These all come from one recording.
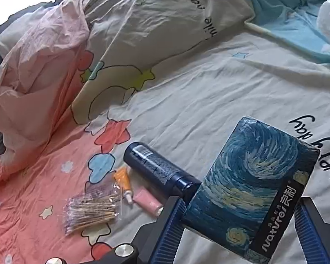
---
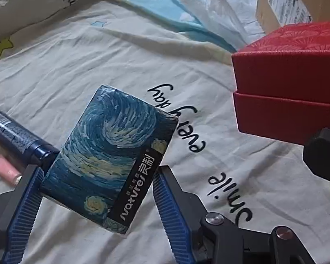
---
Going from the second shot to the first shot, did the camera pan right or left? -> Left
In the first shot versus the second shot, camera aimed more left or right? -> Left
